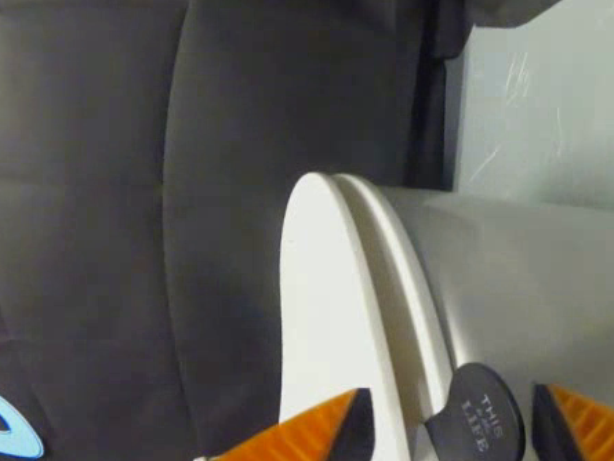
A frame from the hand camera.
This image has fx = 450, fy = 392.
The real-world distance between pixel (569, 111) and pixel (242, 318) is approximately 0.639 m.
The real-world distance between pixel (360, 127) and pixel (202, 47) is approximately 0.299 m.
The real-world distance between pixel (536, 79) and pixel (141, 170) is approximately 0.614 m.
